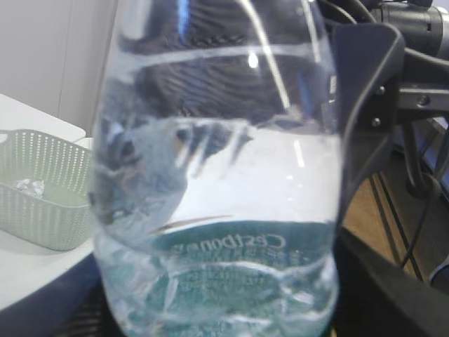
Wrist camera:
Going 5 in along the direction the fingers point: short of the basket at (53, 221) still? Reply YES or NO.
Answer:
YES
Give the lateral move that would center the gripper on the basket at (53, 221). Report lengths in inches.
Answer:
Left: 9.0 in
